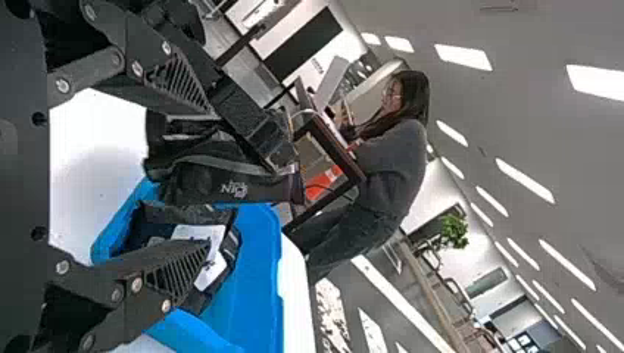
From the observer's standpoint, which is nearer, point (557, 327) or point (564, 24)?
point (564, 24)

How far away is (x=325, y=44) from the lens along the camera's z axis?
21.990 ft

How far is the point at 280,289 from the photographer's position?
0.610 m

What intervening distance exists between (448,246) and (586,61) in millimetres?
5459

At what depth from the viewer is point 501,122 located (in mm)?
4231

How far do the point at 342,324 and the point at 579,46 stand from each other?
2.865 meters

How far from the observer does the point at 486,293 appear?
7118 millimetres

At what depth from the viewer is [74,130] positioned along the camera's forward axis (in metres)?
0.428

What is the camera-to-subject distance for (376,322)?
3324 mm

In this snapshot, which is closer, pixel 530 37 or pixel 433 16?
pixel 530 37

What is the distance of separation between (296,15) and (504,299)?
762.7 centimetres

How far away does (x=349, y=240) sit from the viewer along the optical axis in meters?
1.553

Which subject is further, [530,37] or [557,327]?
[557,327]

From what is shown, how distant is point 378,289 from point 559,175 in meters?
2.655

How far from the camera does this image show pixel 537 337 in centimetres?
675.4

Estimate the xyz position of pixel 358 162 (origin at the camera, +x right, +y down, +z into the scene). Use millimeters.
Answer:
(191, -58, 1458)

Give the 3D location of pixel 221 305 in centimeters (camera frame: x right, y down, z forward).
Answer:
(-13.4, 18.4, 45.0)

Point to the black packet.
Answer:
[205,183]
